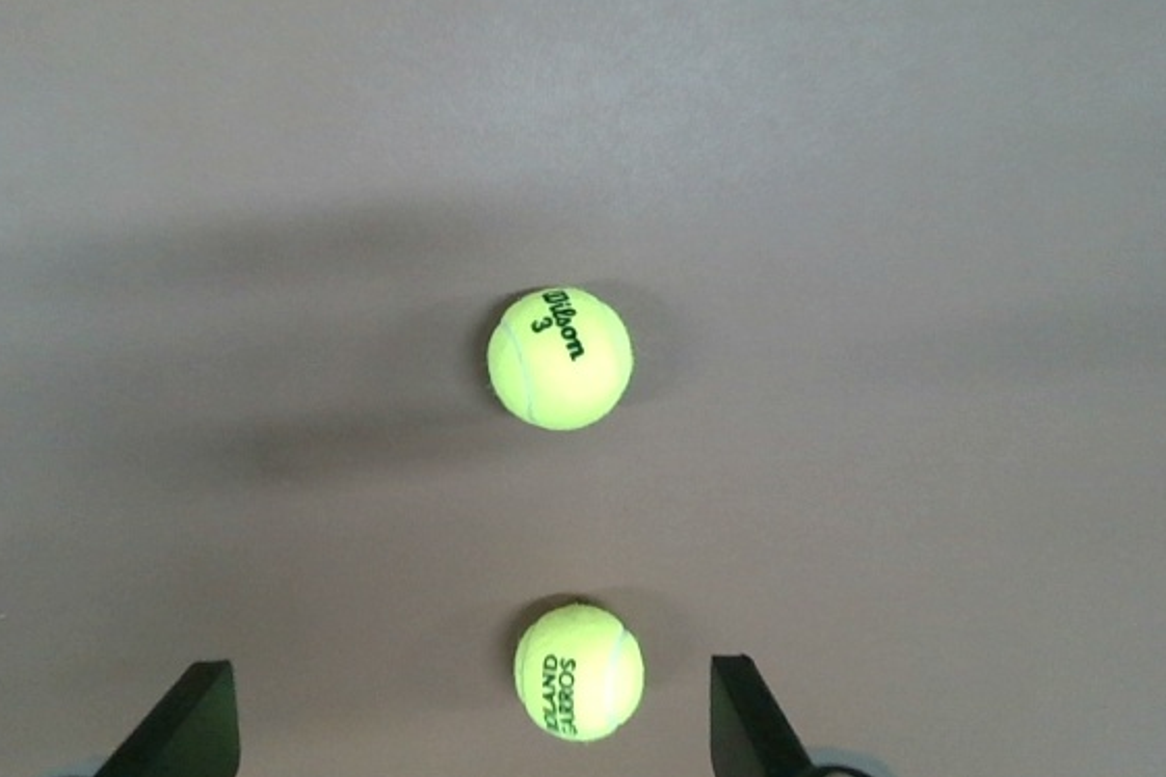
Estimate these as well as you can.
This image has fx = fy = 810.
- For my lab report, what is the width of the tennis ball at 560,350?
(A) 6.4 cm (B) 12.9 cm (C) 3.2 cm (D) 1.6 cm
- (A)
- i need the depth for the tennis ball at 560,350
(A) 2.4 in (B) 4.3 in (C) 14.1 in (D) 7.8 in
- (C)
